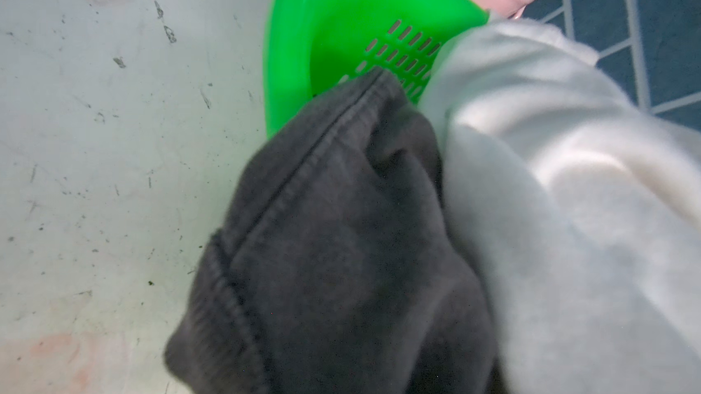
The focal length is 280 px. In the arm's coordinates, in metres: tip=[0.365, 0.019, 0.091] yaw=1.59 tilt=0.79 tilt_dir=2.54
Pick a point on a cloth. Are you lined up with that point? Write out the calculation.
Cloth: at (574, 180)
Spot straight below the gripper: (242, 337)
Offset right in the image: about 0.035 m
Offset up in the image: about 0.056 m
Image right, in the arm's axes = (cos(yaw), sin(yaw)) = (cos(1.59), sin(1.59)) = (-0.019, 1.000)
Image up, in the arm's axes = (-sin(yaw), cos(yaw)) = (-1.000, -0.019)
Move = offset right * image right + offset up * image up = 0.035 * (-0.019, 1.000) + 0.056 * (-1.000, -0.019) = (-0.057, 0.034) m
New position = tip + move = (0.365, 0.019) + (-0.057, 0.034) = (0.308, 0.053) m
Distance to move = sqrt((-0.057)^2 + 0.034^2) = 0.066 m
Lined up (within 0.02 m)? 0.066 >= 0.02, so no
